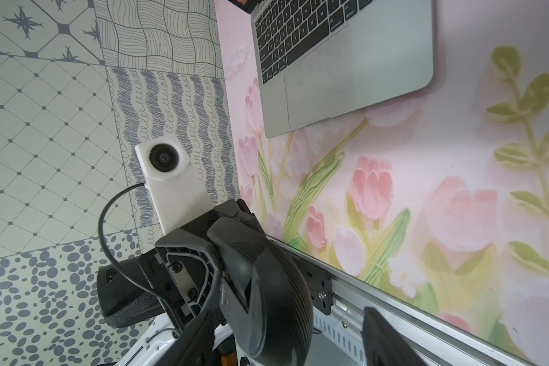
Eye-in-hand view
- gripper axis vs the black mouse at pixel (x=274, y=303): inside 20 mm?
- Yes
